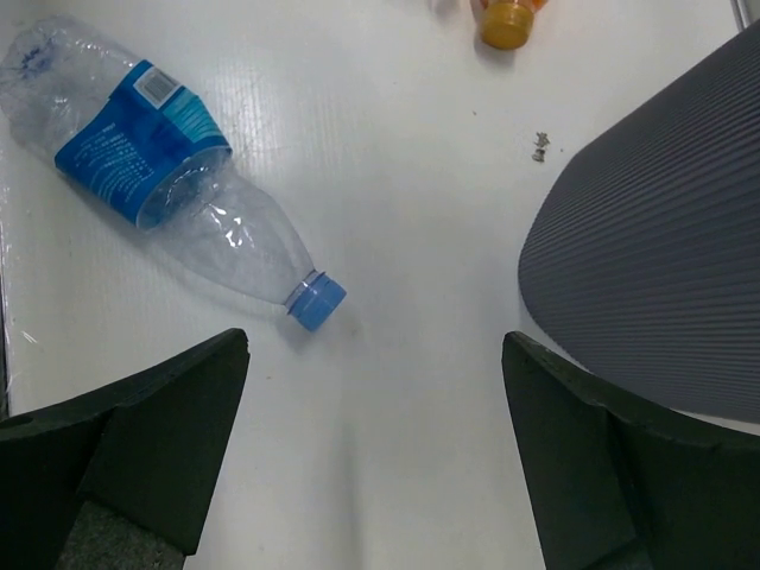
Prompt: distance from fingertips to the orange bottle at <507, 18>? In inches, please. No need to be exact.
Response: ~13 in

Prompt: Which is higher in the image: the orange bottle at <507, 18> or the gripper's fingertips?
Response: the orange bottle at <507, 18>

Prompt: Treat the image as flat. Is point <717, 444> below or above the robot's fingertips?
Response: below

